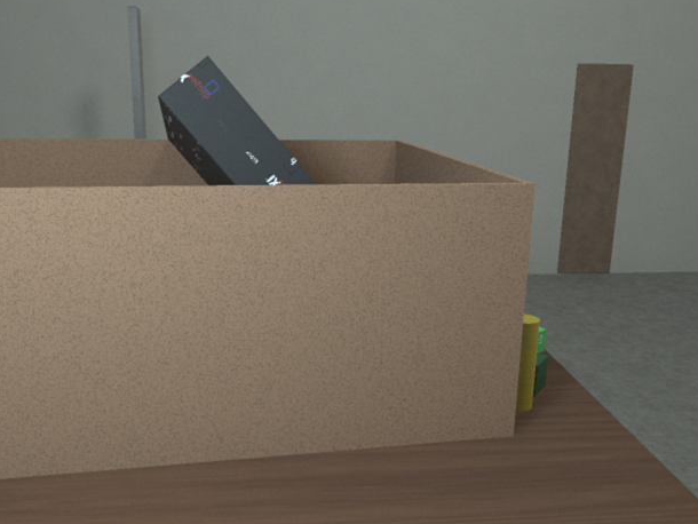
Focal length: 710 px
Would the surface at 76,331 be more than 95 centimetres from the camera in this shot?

No

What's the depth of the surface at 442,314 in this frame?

About 57.3 centimetres.

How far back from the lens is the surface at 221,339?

54.1 centimetres, roughly.

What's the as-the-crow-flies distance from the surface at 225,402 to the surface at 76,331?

I get 12.5 centimetres.

